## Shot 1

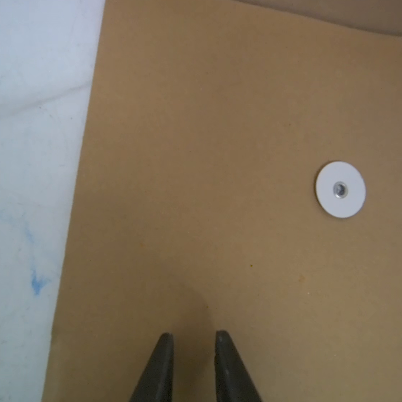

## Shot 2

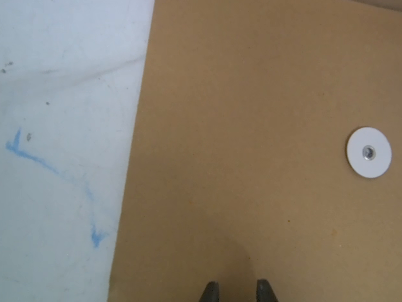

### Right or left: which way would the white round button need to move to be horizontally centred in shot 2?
Left.

